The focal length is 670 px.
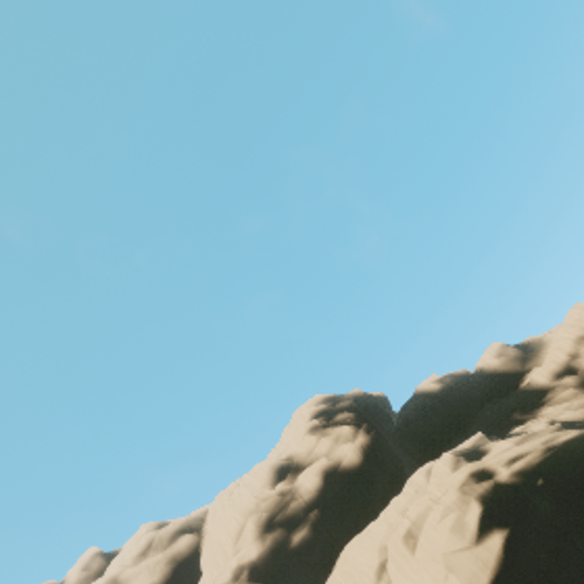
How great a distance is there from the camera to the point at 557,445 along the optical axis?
169ft

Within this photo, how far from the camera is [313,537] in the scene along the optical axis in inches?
2670

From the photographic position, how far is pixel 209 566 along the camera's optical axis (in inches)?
2884

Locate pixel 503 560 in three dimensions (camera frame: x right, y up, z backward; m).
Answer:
(15.09, -19.10, -44.27)

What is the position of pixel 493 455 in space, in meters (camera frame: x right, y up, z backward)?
(17.59, -14.30, -54.77)

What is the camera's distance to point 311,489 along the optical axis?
7288cm

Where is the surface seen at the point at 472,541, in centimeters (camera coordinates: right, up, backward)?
(1347, -1855, -4668)

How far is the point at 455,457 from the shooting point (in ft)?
187

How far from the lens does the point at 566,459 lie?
50.6 meters

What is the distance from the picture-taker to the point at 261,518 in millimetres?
72134

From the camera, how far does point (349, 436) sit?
256 feet

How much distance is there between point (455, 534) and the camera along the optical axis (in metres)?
47.9

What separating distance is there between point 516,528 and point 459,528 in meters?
4.27
